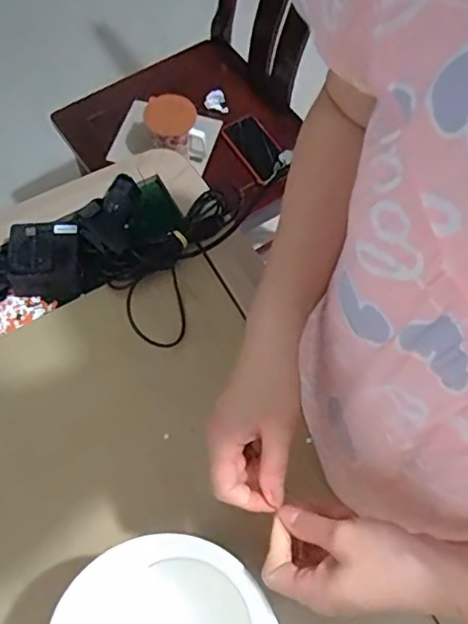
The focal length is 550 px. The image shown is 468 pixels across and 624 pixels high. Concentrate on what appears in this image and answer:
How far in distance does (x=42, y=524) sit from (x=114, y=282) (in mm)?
262

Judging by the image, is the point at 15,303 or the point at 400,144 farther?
the point at 15,303

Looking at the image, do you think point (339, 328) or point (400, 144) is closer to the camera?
point (400, 144)

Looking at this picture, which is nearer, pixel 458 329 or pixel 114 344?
pixel 458 329

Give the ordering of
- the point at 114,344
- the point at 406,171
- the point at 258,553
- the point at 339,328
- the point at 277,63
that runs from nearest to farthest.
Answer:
the point at 406,171 → the point at 339,328 → the point at 258,553 → the point at 114,344 → the point at 277,63

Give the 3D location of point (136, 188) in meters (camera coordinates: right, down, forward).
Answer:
(-0.115, -0.146, 0.655)

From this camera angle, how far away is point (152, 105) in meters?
1.06

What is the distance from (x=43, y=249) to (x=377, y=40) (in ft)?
1.42

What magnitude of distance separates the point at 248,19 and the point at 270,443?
103.0 cm

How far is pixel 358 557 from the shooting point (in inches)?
12.68

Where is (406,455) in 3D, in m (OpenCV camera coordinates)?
(0.110, 0.092, 0.351)

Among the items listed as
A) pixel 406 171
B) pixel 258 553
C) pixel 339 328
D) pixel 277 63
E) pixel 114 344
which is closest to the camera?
pixel 406 171

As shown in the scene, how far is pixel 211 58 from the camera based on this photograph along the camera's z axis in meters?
1.23

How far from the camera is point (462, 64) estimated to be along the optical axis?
0.23 meters

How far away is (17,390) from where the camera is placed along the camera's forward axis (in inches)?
22.56

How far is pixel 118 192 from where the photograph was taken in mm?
645

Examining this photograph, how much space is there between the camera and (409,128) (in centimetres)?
27.2

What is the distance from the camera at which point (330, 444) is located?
1.410ft

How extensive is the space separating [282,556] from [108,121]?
3.460 feet

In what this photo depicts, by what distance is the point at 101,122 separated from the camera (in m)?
1.19

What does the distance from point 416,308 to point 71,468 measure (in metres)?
0.41

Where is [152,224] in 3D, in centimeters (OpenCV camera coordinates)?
(-9.3, -9.9, 62.6)

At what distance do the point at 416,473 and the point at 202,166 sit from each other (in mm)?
878
